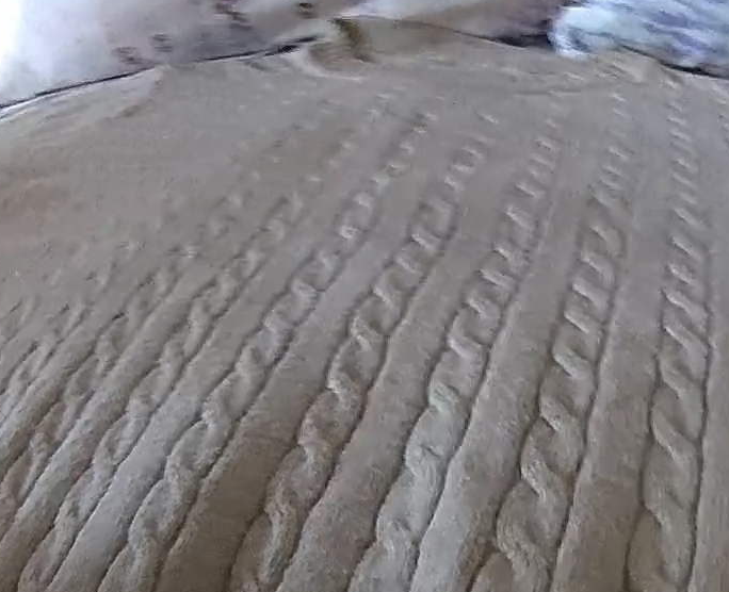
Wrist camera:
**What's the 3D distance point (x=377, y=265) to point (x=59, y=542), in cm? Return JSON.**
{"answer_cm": 12.3}

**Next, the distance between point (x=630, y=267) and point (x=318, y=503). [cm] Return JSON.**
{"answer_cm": 12.3}

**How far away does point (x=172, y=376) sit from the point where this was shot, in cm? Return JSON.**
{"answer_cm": 17.2}

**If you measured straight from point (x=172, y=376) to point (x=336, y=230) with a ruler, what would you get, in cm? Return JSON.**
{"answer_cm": 8.4}

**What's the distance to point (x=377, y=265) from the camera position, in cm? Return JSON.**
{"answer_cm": 20.6}

